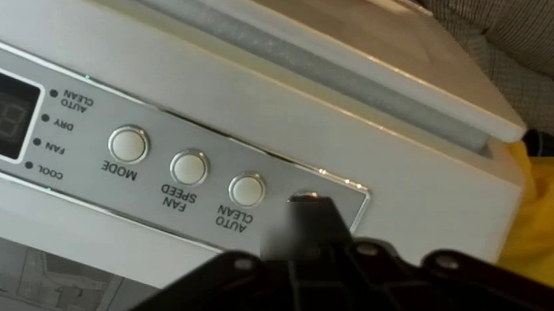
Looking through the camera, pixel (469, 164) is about 0.219 m away.
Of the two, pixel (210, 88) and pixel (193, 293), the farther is pixel (210, 88).
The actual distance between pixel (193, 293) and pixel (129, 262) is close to 0.110 m.
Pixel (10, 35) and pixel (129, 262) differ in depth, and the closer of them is pixel (10, 35).
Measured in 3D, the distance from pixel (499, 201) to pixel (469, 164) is 0.024 m.
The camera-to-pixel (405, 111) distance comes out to 0.214 m.
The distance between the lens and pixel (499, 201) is 0.226 m.
